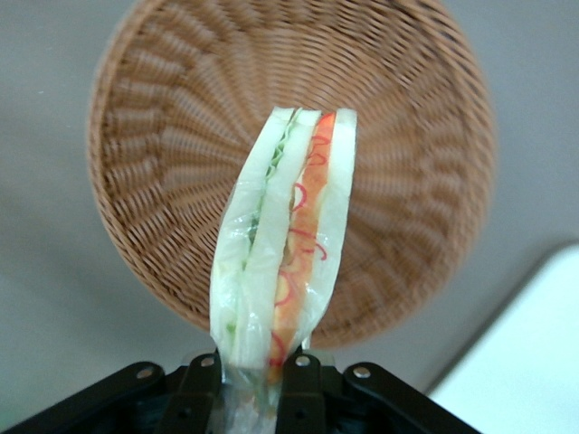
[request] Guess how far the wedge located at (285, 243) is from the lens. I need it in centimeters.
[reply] approximately 14.9 centimetres
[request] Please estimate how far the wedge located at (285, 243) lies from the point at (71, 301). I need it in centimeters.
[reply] approximately 33.1 centimetres
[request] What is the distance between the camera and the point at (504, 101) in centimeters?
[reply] approximately 26.7 centimetres
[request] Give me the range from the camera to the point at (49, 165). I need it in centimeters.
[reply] approximately 33.2 centimetres
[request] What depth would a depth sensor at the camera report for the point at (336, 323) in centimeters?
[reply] approximately 28.6 centimetres
